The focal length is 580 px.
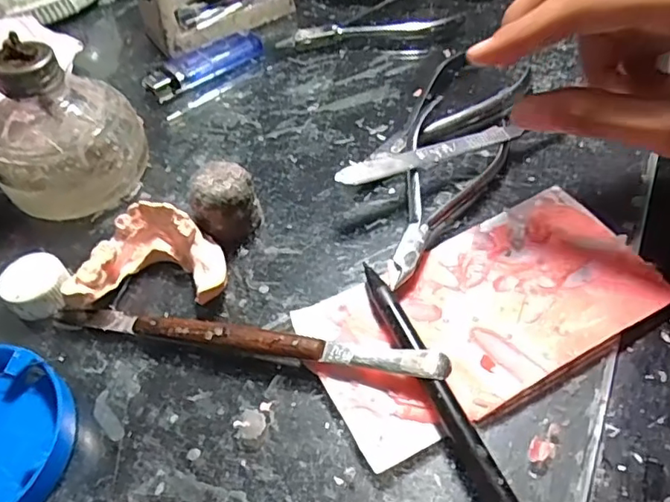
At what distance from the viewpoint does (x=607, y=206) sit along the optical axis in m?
0.273

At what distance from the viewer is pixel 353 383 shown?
223 mm

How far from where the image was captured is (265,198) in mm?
300

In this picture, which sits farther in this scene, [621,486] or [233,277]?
[233,277]

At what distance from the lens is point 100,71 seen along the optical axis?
50.2 centimetres

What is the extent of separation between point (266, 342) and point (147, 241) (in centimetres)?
8.6

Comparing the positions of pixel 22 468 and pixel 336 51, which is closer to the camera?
pixel 22 468

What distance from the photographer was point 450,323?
23.5 cm

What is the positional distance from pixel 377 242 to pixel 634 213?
0.121m

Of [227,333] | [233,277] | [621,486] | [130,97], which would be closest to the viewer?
[621,486]

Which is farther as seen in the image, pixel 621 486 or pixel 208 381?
pixel 208 381

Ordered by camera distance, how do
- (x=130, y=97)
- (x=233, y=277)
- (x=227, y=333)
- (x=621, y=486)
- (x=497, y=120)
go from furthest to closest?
(x=130, y=97)
(x=497, y=120)
(x=233, y=277)
(x=227, y=333)
(x=621, y=486)

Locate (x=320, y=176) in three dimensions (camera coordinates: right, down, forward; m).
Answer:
(-0.008, -0.039, 0.305)

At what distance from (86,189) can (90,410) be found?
11.7cm

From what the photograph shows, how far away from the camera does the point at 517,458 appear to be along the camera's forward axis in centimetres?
20.1

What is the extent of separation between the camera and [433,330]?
0.235 meters

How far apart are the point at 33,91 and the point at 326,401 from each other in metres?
0.197

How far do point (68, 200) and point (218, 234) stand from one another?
0.276ft

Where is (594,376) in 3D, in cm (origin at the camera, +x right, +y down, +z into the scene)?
(10.0, 4.8, 22.1)

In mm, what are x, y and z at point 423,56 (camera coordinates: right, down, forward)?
(58, -126, 373)

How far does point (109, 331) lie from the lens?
249 millimetres

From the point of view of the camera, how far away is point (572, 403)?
0.701 feet

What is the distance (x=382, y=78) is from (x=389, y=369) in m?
0.207
